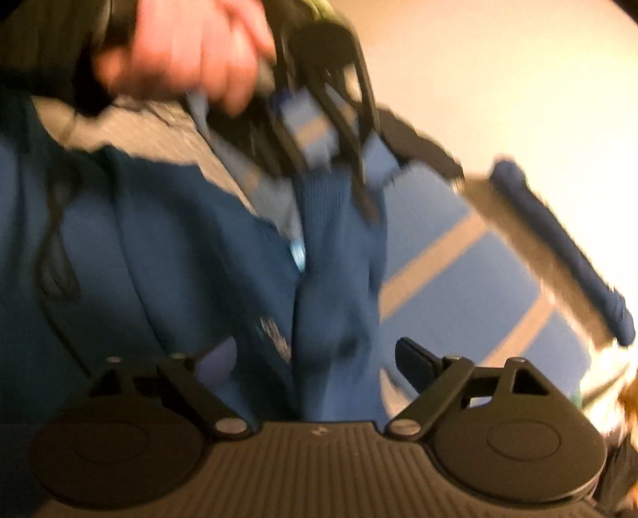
<question>Let me know whether the surface at (x=271, y=152) is farther from the camera than 450 mm. True or false?</question>
<answer>False</answer>
<question>So which is further, the surface at (x=293, y=67) or the surface at (x=545, y=207)?</question>
<answer>The surface at (x=545, y=207)</answer>
<question>checking depth order, the surface at (x=522, y=298) or the surface at (x=373, y=55) nearer the camera?</question>
<answer>The surface at (x=522, y=298)</answer>
<question>Are the camera and the surface at (x=444, y=410) separated by more than 39 mm? True or false?</question>
<answer>True</answer>
<question>Depth to the surface at (x=221, y=212), please. A rough figure will do.</question>
<answer>About 472 mm</answer>
